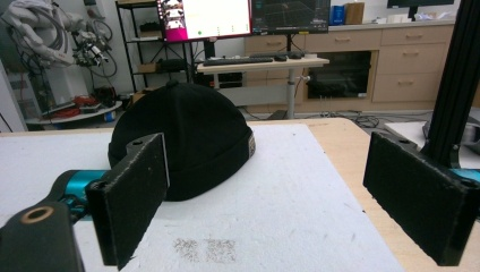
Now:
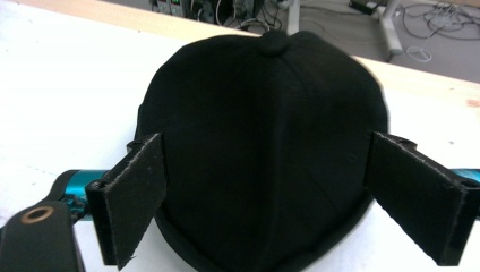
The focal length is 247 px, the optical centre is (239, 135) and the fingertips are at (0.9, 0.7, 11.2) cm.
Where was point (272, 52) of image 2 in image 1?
[171, 84]
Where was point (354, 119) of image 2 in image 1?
[220, 112]
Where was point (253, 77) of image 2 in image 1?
[166, 95]
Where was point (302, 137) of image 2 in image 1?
[194, 117]
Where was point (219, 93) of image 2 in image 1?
[153, 109]
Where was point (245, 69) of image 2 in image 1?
[162, 94]
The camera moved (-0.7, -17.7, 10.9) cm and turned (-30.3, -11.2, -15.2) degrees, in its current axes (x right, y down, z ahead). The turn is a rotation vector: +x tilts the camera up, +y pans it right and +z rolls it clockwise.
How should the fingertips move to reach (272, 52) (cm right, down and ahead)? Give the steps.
Same point in image 1: (171, 84)
Lens distortion: small
Corrected for the turn = (171, 84) rotated by (30.3, 11.2, 15.2) degrees = (249, -97)
Parallax in y = -97 - 52 = -149 px
Pixels from centre = -97 - 135 = -232 px
Depth = (focal length × move down - pixels from centre × move ahead) / parallax = (247 × (-17.7) - (-232) × 10.9) / (-149) = (-4371.9 - (-2528.8)) / (-149) = -1843.1 / (-149) = 12.4 cm
Right of the camera = (x - centre x) × depth / focal length = (272 - 239) × 12.4 / 247 = 1.7 cm
Down from the camera = (y - centre y) × depth / focal length = (52 - 135) × 12.4 / 247 = -4.2 cm
Offset = (right, down, depth) - fingertips = (1.7, -4.2, 12.4) - (0.9, 0.7, 11.2) = (0.8, -4.9, 1.2) cm
Between the fingers? no
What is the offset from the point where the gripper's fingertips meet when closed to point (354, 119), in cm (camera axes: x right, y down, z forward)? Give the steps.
Same point in image 1: (220, 112)
Lens distortion: small
Corrected for the turn = (220, 112) rotated by (30.3, 11.2, 15.2) degrees = (299, -40)
Parallax in y = -40 - 119 = -159 px
Pixels from centre = -40 - 135 = -175 px
Depth = (focal length × move down - pixels from centre × move ahead) / parallax = (247 × (-17.7) - (-175) × 10.9) / (-159) = (-4371.9 - (-1907.5)) / (-159) = -2464.4 / (-159) = 15.5 cm
Right of the camera = (x - centre x) × depth / focal length = (354 - 239) × 15.5 / 247 = 7.2 cm
Down from the camera = (y - centre y) × depth / focal length = (119 - 135) × 15.5 / 247 = -1.0 cm
Offset = (right, down, depth) - fingertips = (7.2, -1.0, 15.5) - (0.9, 0.7, 11.2) = (6.3, -1.7, 4.3) cm
Between the fingers? no
